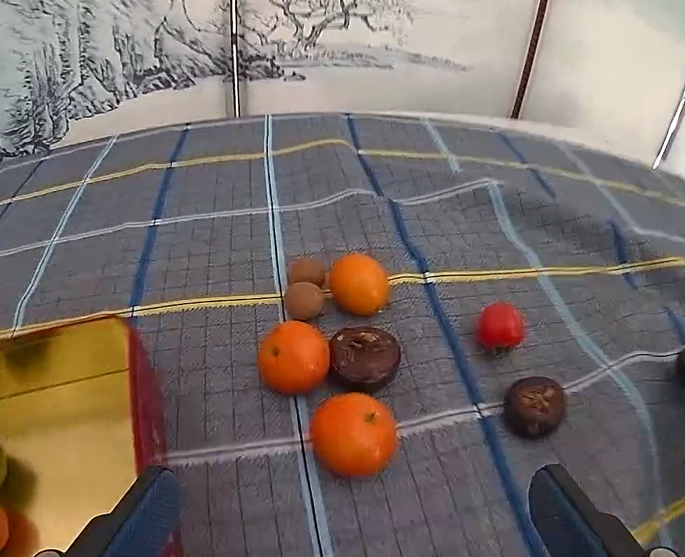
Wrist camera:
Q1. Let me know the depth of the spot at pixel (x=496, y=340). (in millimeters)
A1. 254 millimeters.

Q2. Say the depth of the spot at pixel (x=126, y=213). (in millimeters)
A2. 365 millimeters.

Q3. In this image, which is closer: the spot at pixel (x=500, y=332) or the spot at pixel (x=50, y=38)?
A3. The spot at pixel (x=500, y=332).

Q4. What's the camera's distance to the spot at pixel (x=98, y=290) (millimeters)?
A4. 290 millimeters.

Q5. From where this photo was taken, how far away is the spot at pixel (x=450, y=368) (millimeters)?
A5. 254 millimeters.

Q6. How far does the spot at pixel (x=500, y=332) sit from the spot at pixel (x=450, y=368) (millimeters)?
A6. 39 millimeters.

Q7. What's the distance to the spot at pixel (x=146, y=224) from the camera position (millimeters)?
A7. 352 millimeters.

